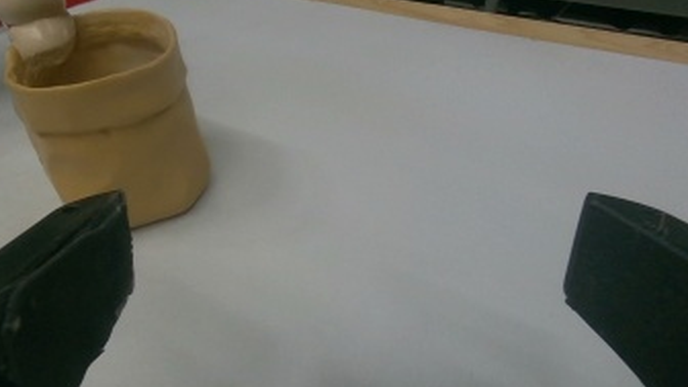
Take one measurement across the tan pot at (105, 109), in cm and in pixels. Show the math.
Actual span ≈ 9.7 cm
Edges: (79, 17), (138, 224)
Span in the image = √((138 - 79)² + (224 - 17)²) = 215 px
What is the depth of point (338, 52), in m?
0.341
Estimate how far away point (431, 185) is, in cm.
22.3
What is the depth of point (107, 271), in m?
0.074
